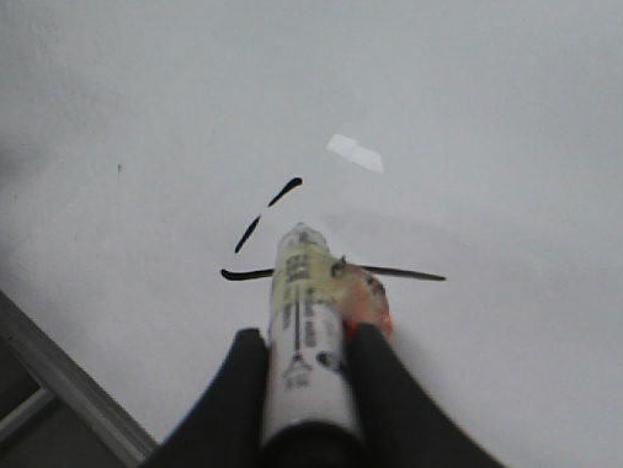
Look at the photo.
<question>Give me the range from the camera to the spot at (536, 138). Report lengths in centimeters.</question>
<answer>17.6 cm</answer>
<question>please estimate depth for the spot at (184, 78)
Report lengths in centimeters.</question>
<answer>26.9 cm</answer>
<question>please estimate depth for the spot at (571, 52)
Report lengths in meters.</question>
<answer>0.169 m</answer>
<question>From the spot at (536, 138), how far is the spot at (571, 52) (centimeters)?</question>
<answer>2.5 cm</answer>
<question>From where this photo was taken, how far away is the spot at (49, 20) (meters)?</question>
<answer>0.338 m</answer>
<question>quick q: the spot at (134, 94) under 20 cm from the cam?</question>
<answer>No</answer>
